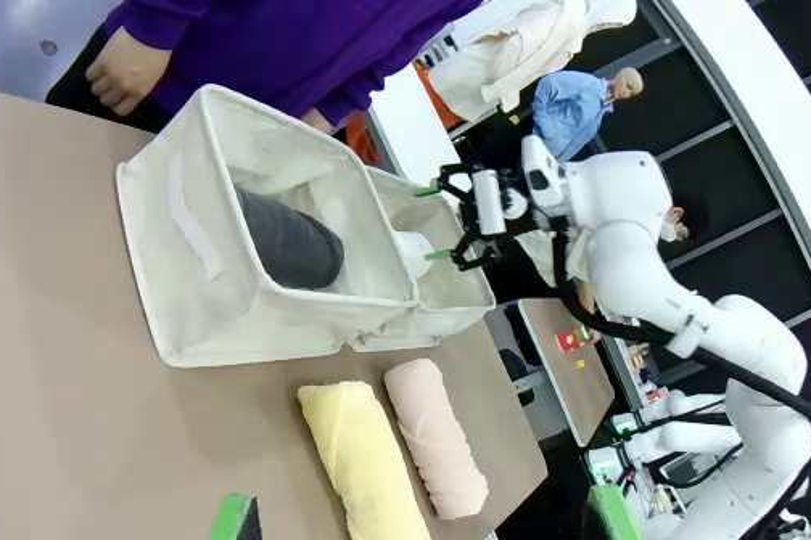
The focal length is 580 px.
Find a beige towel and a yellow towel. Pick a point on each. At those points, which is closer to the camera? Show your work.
Beige towel: pixel (435, 454), depth ≈ 73.6 cm
Yellow towel: pixel (370, 487), depth ≈ 56.9 cm
Depths: 56.9 < 73.6
Answer: yellow towel
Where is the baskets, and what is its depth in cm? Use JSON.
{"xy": [222, 269], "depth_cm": 44.8}
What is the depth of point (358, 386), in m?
0.601
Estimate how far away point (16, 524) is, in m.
0.304
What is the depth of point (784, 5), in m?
2.973
